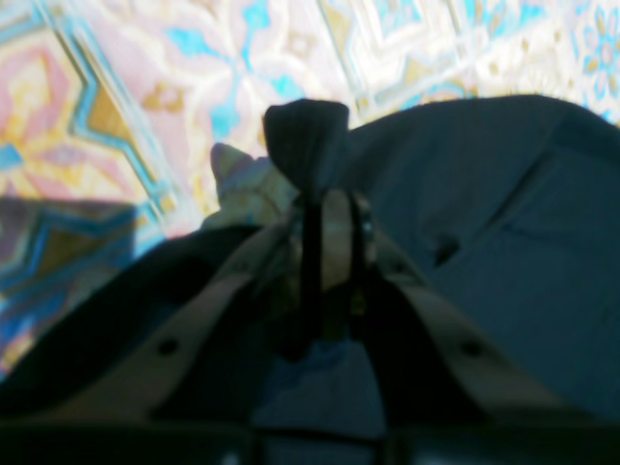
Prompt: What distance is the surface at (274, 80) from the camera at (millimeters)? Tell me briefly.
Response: I'd estimate 158 mm.

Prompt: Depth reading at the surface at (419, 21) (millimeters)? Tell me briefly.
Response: It's 184 mm away.

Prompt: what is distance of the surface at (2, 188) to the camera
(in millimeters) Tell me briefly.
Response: 125 mm or so.

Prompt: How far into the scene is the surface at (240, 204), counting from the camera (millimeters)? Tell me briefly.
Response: Looks like 155 mm.

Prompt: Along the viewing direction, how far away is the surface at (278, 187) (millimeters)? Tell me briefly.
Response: Maybe 161 mm.

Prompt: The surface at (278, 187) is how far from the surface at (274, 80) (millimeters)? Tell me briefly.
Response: Around 47 mm, point to point.

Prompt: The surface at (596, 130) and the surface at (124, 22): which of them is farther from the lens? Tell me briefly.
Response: Looks like the surface at (596, 130).

